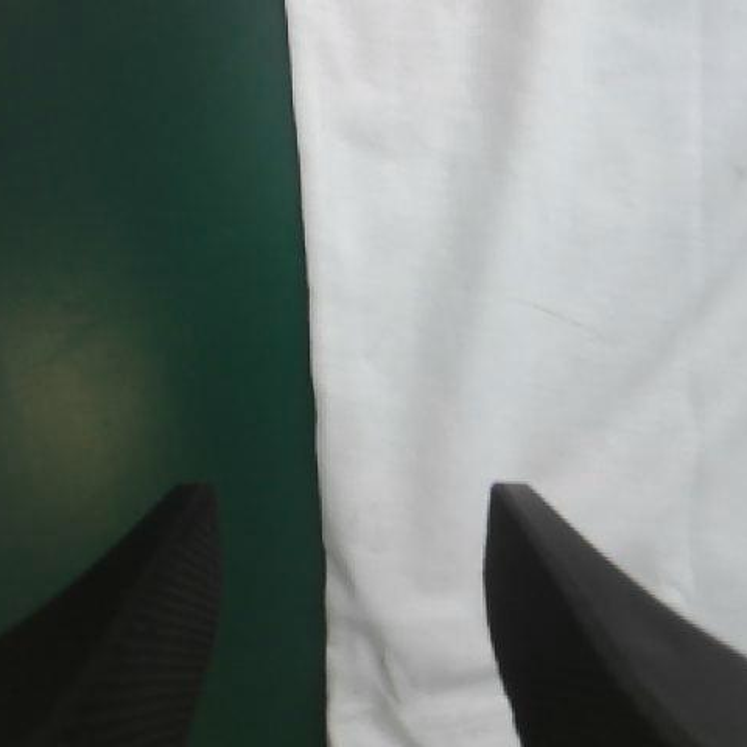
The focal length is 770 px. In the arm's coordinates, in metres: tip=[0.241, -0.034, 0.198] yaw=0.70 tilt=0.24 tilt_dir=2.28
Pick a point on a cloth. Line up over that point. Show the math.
Cloth: pixel (579, 217)
Where the gripper would land: (355, 390)
Gap right in the picture ≈ 0.069 m
Gap up in the picture ≈ 0.052 m
Picture right, in the arm's axes = (cos(yaw), sin(yaw)) = (cos(0.70), sin(0.70)) = (0.765, 0.644)
Picture up, in the arm's axes = (-sin(yaw), cos(yaw)) = (-0.644, 0.765)
Move = gap right · picture right + gap up · picture up = 0.069 · (0.765, 0.644) + 0.052 · (-0.644, 0.765) = (0.019, 0.084) m
Target = tip + move = (0.241, -0.034) + (0.019, 0.084) = (0.260, 0.050) m
Distance to move = √(0.019² + 0.084²) = 0.086 m
Lined up to begin with (within 0.02 m)? 0.086 ≥ 0.02, so no
